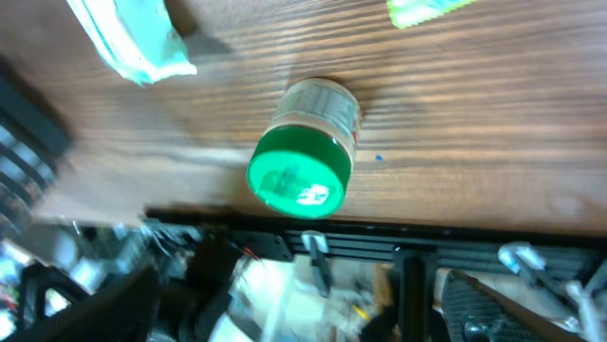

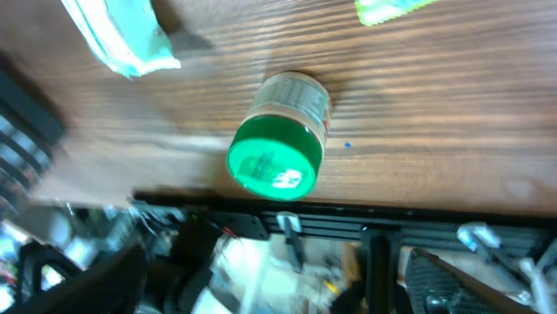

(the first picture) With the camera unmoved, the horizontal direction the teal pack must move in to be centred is left.
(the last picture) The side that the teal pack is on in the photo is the right.
